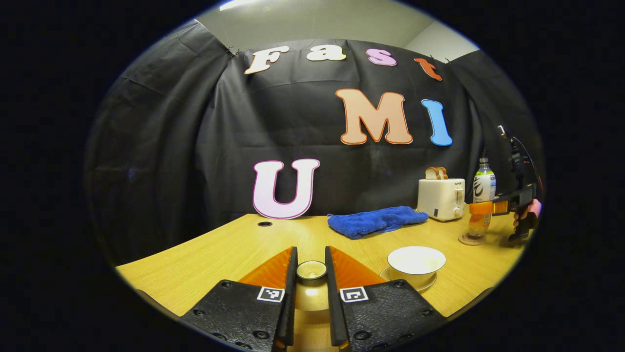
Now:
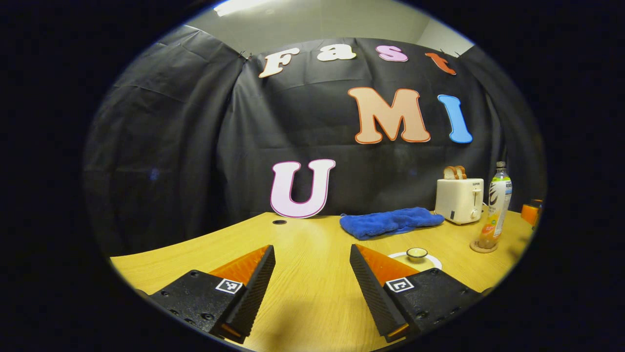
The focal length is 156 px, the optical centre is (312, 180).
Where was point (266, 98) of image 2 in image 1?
[250, 95]
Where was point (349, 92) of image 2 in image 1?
[337, 92]
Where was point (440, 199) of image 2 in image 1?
[422, 198]
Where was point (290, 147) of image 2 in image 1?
[273, 147]
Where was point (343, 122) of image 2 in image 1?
[328, 123]
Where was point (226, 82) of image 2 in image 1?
[210, 77]
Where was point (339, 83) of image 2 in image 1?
[326, 83]
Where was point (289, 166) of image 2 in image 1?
[272, 166]
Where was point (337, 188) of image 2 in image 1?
[321, 188]
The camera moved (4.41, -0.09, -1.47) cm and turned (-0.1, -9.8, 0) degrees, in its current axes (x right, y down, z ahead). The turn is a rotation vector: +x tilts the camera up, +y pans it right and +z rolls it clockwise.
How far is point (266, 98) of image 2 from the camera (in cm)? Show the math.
Same point in image 1: (250, 95)
Lens distortion: too large to triangulate
Depth by eye ~ 72.2 cm
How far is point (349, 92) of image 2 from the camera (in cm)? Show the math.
Same point in image 1: (337, 92)
Lens distortion: too large to triangulate
Depth by eye ~ 61.9 cm
